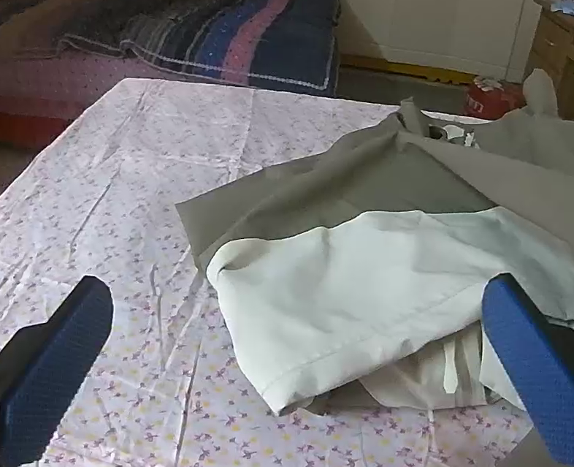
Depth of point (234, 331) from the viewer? 22.9 centimetres
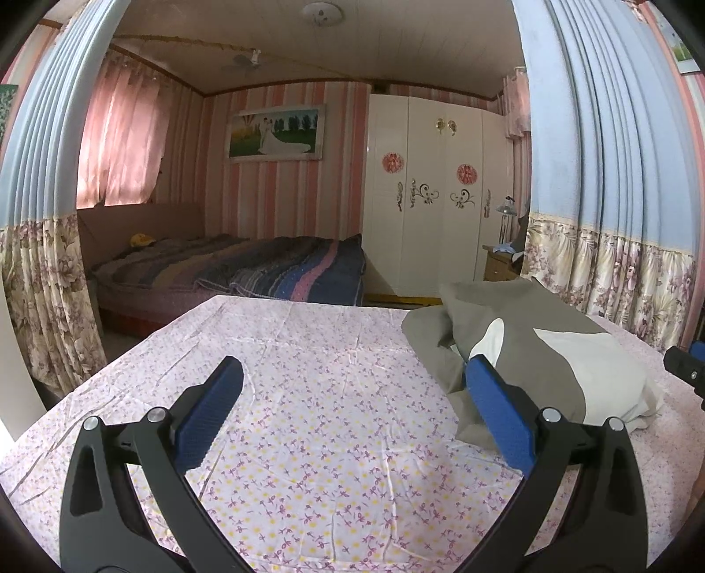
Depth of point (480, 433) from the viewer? 18.9 centimetres
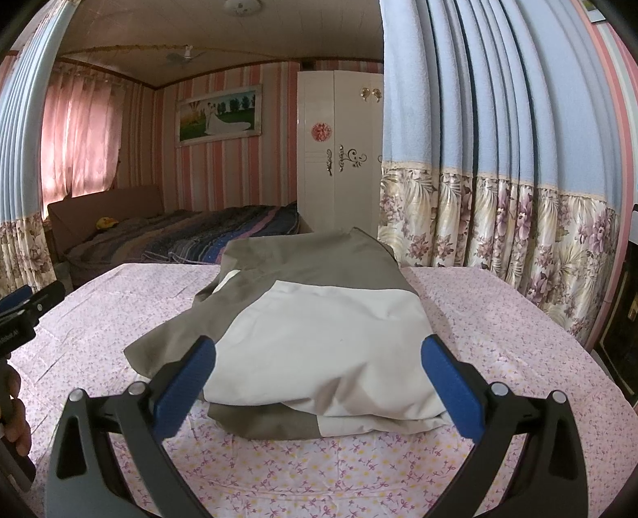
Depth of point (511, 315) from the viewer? 33.2 centimetres
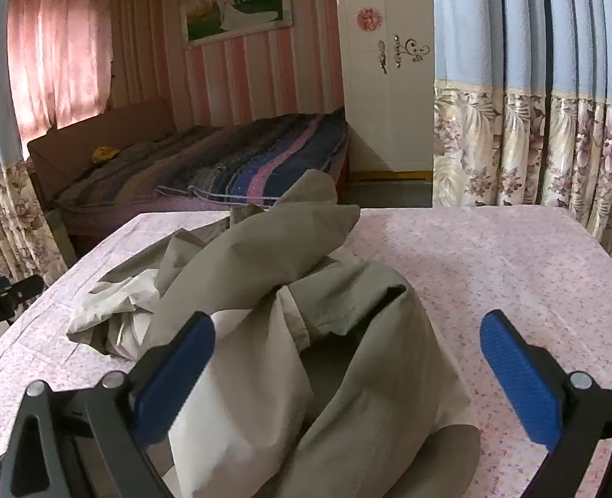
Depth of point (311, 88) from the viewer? 302.9 centimetres
